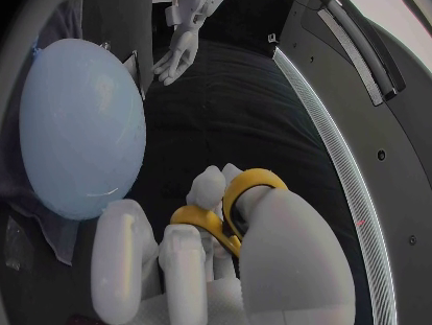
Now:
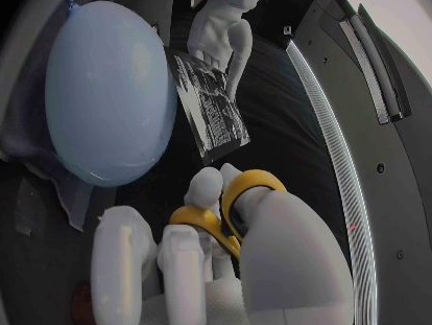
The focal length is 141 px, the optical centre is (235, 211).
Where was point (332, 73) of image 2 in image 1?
[320, 71]
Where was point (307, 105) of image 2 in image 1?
[299, 107]
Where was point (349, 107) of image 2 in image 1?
[341, 100]
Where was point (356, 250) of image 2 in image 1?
[366, 245]
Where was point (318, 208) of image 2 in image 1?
[323, 209]
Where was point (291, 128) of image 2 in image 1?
[286, 133]
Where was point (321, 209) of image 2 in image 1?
[326, 210]
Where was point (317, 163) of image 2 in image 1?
[317, 163]
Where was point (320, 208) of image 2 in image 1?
[325, 209]
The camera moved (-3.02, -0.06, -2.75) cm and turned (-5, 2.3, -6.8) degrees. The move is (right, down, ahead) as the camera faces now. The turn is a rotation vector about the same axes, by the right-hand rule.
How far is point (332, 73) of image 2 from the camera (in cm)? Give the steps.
Same point in image 1: (320, 71)
Lens distortion: too large to triangulate
Depth ≈ 118.8 cm
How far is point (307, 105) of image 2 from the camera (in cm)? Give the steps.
Same point in image 1: (299, 107)
Lens distortion: too large to triangulate
Depth ≈ 149.5 cm
